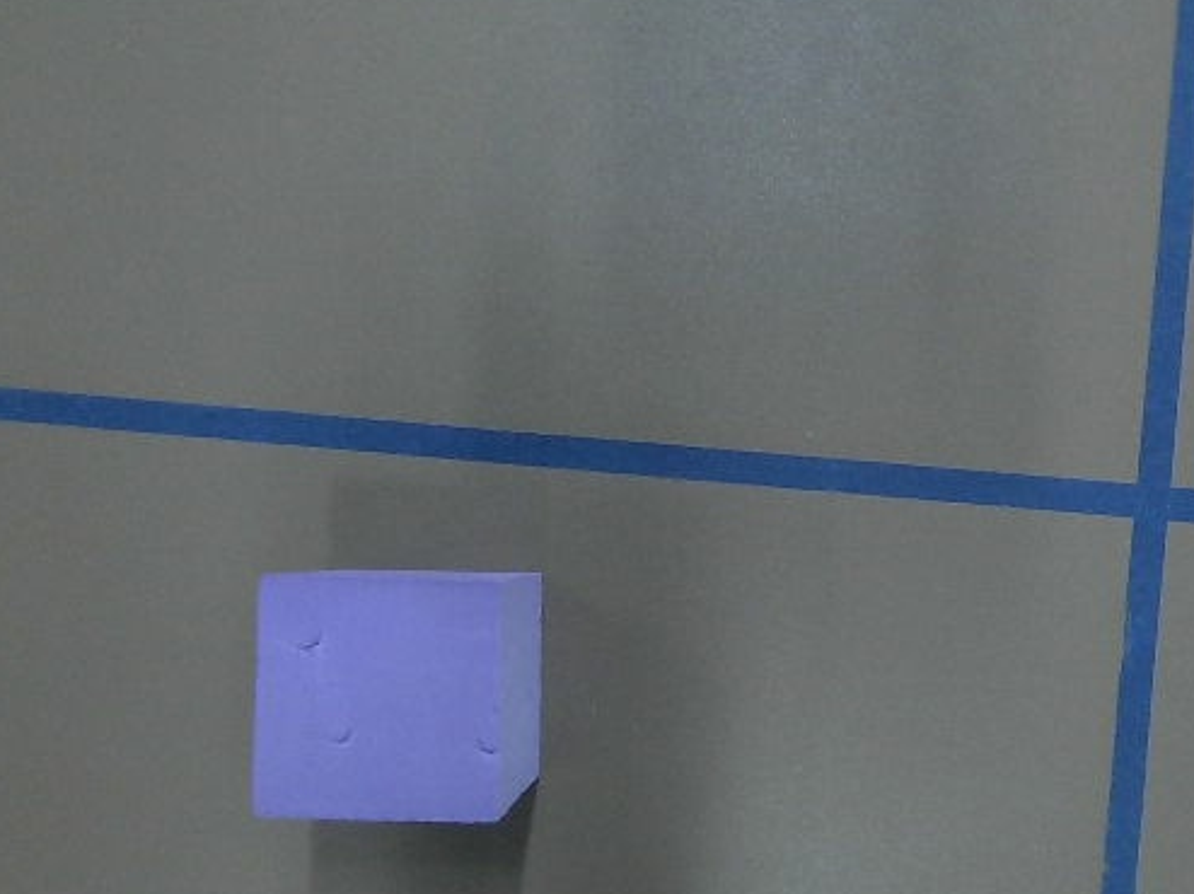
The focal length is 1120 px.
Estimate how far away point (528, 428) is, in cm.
34.0
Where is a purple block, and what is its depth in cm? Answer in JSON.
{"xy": [397, 680], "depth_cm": 27.8}
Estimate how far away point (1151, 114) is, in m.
0.338
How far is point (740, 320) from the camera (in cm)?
34.0
